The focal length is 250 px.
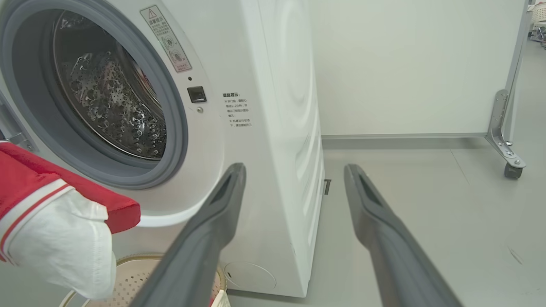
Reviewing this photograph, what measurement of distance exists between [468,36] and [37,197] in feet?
3.035

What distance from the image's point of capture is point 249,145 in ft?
1.043

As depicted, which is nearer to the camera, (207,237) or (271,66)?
(207,237)

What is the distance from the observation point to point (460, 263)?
1.691 ft

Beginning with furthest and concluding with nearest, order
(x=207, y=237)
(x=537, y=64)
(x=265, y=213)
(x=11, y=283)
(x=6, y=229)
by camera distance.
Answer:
(x=537, y=64), (x=11, y=283), (x=265, y=213), (x=6, y=229), (x=207, y=237)

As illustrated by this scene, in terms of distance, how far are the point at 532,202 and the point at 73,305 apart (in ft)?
3.473

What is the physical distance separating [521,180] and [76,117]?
3.622 ft

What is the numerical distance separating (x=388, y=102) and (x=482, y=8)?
1.101 feet

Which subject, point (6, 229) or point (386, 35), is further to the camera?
point (386, 35)

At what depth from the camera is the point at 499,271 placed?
48.0 cm

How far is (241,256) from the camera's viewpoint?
453 millimetres

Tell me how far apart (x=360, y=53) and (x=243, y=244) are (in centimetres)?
63.7

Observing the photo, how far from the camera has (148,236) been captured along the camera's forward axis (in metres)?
0.482

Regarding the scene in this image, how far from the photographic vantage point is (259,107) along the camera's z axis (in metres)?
0.288

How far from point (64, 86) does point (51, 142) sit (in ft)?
0.358

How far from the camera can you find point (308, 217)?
53.0cm

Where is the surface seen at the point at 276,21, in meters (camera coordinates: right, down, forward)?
(0.004, -0.170, 0.320)

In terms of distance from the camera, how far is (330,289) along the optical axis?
51.9 cm

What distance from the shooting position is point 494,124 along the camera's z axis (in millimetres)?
748

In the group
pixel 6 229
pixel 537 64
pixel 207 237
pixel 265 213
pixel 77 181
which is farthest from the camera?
pixel 537 64

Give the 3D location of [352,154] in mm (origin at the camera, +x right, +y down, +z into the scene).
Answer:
(294, 4, 928)

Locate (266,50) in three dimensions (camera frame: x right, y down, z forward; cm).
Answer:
(-0.7, -12.0, 29.1)

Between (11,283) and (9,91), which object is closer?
(9,91)
